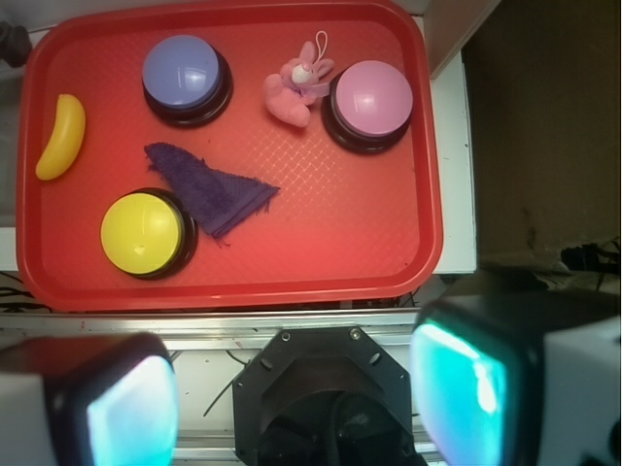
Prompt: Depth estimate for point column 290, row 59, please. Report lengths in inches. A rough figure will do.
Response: 12 inches

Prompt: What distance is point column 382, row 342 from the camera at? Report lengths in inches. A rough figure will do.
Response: 11 inches

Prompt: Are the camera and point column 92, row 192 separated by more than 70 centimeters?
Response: nope

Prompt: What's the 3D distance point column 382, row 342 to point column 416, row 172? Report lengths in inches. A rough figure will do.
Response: 6 inches

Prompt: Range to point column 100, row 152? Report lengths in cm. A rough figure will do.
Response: 31 centimeters

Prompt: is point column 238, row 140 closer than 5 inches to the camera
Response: nope

